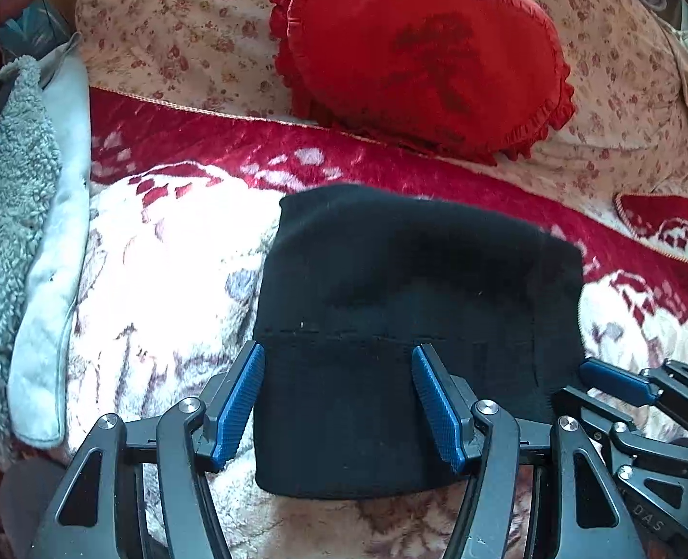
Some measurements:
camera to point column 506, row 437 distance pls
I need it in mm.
61 mm
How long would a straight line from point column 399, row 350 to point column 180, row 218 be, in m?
0.20 m
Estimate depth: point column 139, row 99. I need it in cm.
28 cm
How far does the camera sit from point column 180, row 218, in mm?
218 mm
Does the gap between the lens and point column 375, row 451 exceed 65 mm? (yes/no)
Yes
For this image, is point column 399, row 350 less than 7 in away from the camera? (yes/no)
Yes
